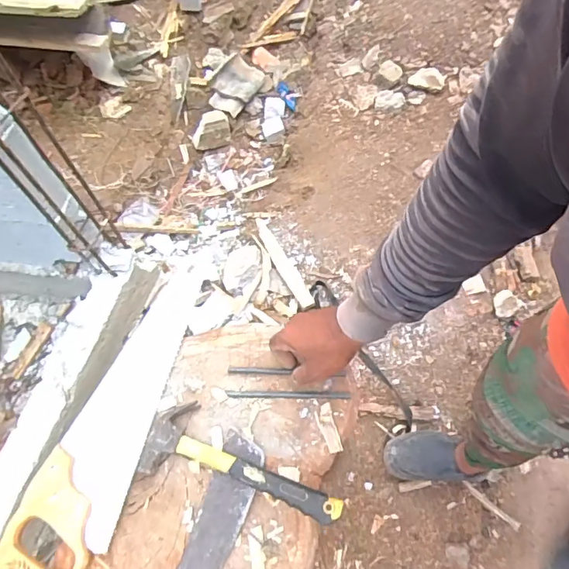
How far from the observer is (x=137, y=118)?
1.570 m

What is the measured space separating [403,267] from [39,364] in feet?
3.366

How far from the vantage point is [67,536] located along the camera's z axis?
57.3cm

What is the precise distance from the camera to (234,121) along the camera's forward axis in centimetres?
176.8

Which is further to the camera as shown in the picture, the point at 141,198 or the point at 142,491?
the point at 141,198

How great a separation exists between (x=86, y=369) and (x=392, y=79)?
51.08 inches

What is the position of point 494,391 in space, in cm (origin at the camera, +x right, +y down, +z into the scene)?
(30.5, 15.6, 68.9)

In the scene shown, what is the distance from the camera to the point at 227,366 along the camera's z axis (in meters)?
0.678

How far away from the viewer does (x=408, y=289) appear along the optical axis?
1.656 ft

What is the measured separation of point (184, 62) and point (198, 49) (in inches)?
3.82

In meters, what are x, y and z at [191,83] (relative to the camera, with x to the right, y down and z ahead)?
(-0.336, -0.730, 1.719)

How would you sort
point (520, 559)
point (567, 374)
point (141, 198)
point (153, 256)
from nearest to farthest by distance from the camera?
point (567, 374) → point (520, 559) → point (153, 256) → point (141, 198)

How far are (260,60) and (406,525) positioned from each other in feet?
5.610

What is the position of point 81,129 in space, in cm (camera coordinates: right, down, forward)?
(-66.2, -50.6, 154.3)

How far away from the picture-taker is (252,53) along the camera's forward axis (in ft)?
6.226

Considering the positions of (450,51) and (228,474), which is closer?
(228,474)

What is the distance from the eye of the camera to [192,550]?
22.99 inches

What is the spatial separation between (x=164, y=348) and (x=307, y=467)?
623mm

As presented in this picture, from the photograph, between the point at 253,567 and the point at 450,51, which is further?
the point at 450,51

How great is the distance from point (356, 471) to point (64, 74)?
1.492 metres

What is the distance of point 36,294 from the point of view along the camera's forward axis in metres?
1.223

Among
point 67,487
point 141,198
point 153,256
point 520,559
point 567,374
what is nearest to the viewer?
point 567,374

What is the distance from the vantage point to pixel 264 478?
59.3cm
